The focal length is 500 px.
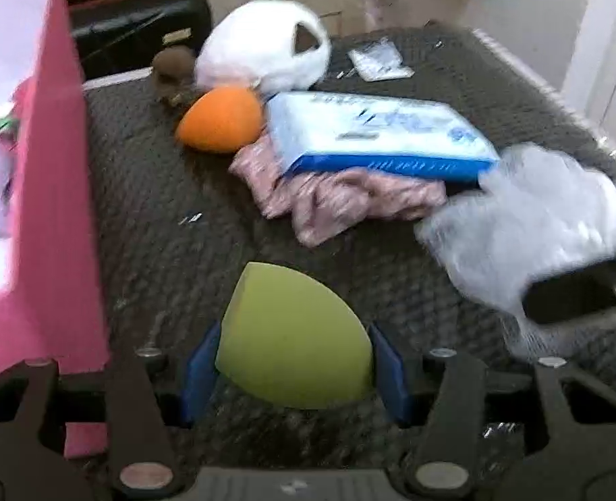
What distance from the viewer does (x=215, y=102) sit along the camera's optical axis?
0.910 ft

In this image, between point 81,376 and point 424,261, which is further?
point 424,261

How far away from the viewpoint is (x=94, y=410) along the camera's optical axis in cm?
9.2

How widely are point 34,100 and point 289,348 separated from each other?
0.391 ft

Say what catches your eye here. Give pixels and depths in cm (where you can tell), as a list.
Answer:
- green egg-shaped sponge (293, 339): 13.6 cm
- dark textured mat (176, 227): 26.0 cm
- white plush (260, 48): 28.1 cm
- small clear packet (375, 57)
- floral cloth (331, 194): 23.2 cm
- orange sponge (220, 119): 27.6 cm

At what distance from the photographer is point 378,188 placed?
241 mm

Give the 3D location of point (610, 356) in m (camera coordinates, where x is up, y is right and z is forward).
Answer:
(-0.054, 0.147, 0.210)

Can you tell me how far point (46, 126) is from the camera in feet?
0.56

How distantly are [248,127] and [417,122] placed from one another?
96 millimetres

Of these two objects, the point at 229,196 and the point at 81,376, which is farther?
the point at 229,196

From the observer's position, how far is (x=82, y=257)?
7.93 inches

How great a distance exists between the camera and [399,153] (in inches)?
9.64

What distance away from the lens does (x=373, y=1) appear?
1117 millimetres

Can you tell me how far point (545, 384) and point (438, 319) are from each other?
142 millimetres

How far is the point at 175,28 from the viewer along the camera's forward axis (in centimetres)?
79.3

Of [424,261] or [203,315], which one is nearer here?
[203,315]

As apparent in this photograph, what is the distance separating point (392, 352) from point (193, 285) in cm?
13.8

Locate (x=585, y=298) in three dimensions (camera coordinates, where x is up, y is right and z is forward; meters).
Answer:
(-0.016, 0.082, 0.133)
